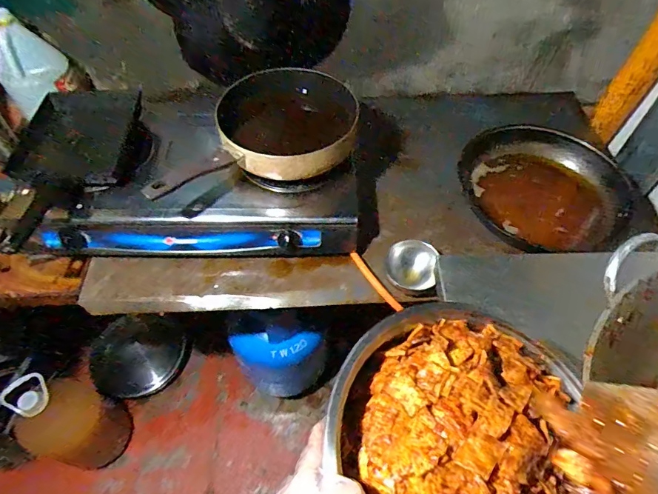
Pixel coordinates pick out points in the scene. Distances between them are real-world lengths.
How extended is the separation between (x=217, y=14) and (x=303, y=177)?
47.8cm

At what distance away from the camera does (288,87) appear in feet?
3.019

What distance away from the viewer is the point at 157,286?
0.853m

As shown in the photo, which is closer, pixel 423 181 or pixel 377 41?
pixel 423 181

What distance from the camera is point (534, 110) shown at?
123.9cm

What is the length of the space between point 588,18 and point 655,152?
1.238 feet

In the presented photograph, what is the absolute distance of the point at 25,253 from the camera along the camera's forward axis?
78.5 centimetres

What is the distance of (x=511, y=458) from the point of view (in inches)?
14.67

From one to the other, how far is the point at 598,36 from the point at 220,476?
1.610 meters

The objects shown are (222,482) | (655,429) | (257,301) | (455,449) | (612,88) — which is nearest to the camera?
(655,429)

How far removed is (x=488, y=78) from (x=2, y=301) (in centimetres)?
127.6

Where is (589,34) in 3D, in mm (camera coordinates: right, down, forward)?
(672, -548, 1089)

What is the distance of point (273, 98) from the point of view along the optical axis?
91.7cm

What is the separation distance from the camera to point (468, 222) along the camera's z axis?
0.930 metres

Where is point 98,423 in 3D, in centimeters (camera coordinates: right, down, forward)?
(-69.7, 53.2, 130.0)

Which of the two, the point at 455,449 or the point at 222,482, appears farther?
the point at 222,482

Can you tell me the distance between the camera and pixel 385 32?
3.571 feet

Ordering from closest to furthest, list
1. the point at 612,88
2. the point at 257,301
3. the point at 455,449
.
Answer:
the point at 455,449 → the point at 257,301 → the point at 612,88

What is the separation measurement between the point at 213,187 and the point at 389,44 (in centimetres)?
63.5

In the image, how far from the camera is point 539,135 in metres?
0.995

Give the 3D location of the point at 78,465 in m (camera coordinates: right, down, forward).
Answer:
(-0.722, 0.628, 1.240)

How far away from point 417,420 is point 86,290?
696 millimetres

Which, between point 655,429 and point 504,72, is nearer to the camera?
point 655,429
